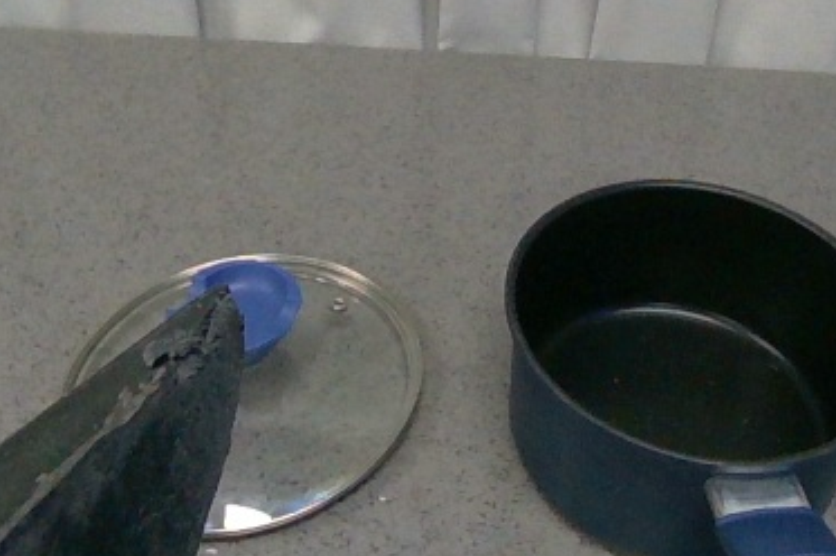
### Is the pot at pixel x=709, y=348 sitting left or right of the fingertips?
Right

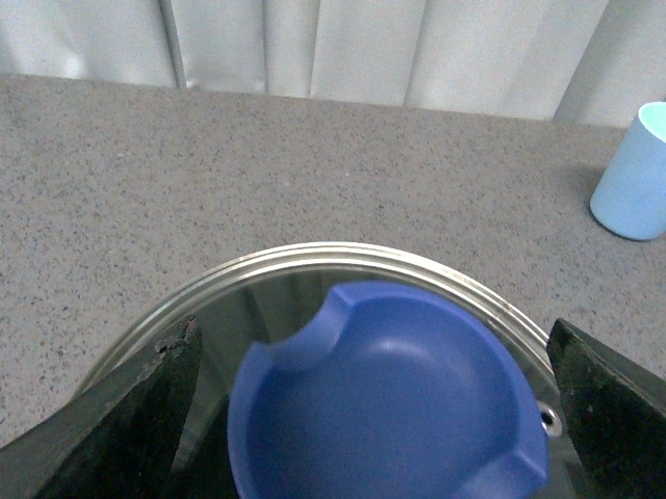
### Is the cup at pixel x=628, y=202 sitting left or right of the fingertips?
Right

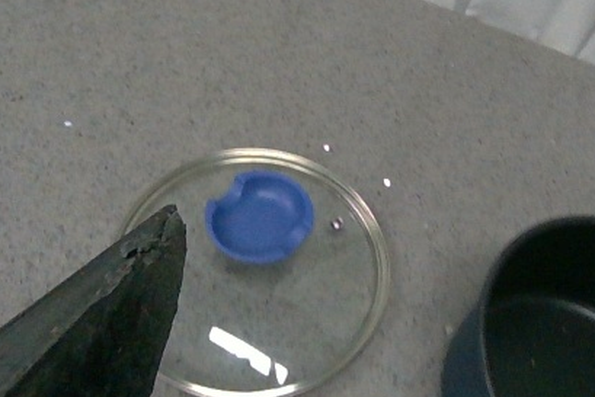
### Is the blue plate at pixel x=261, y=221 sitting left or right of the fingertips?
Left

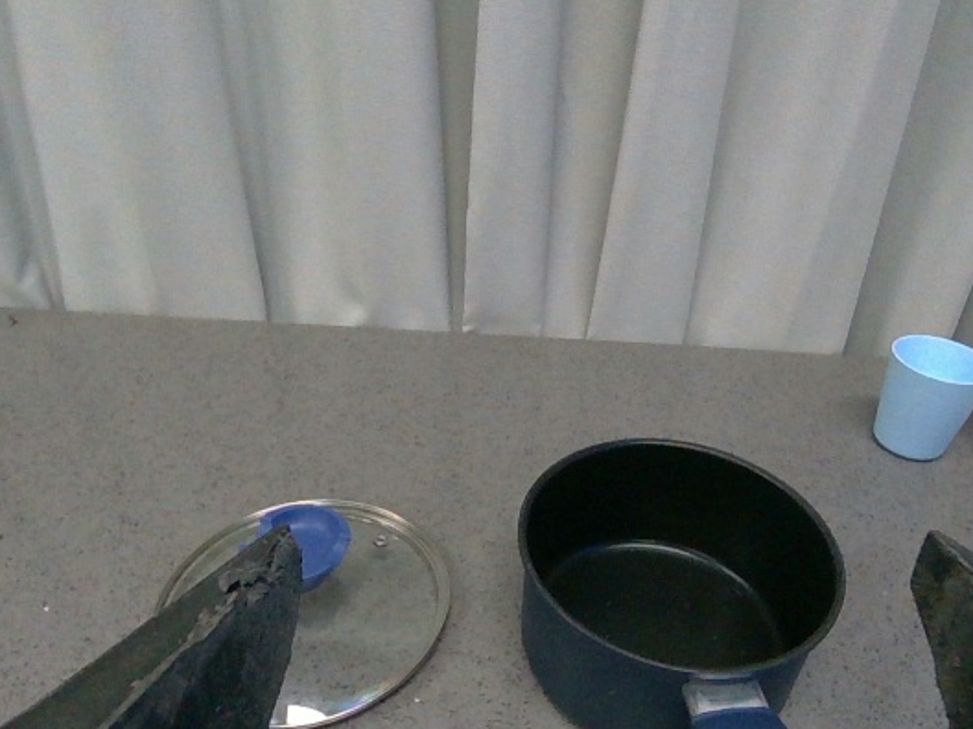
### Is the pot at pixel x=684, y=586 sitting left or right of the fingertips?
Right

